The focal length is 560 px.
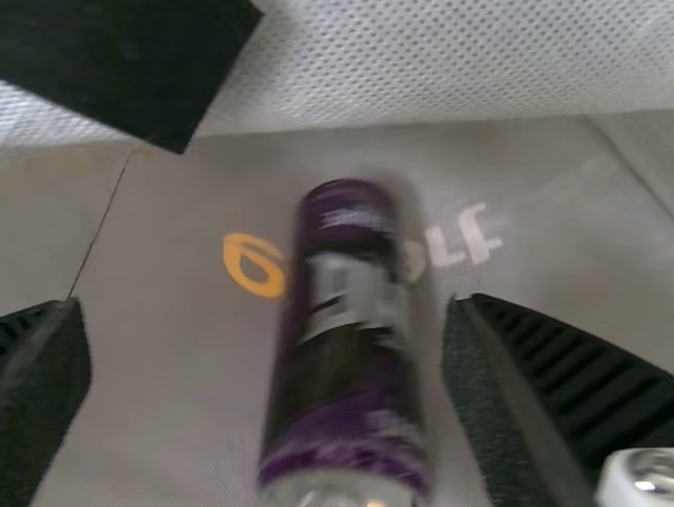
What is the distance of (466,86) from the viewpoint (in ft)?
0.306

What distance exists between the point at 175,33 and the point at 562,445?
0.072 meters

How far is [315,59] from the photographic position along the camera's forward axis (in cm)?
8.7

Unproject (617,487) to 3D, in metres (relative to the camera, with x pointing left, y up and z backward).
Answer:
(-0.032, -0.027, -0.064)

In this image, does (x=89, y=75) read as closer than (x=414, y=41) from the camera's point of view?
Yes

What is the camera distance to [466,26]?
0.283ft

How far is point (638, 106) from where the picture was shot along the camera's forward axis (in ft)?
0.328

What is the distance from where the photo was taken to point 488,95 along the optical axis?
9.6cm

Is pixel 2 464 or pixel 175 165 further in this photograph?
pixel 175 165

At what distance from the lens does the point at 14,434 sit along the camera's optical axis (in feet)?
0.273

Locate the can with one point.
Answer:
(348,348)

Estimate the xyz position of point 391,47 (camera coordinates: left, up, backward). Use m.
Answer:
(-0.008, 0.032, -0.087)

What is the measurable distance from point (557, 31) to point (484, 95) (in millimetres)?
14

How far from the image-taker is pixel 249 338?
27.1 cm

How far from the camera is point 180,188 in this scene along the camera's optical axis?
34.9 cm

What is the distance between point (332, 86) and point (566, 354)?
5.8 centimetres

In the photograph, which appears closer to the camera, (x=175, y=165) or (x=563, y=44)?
(x=563, y=44)
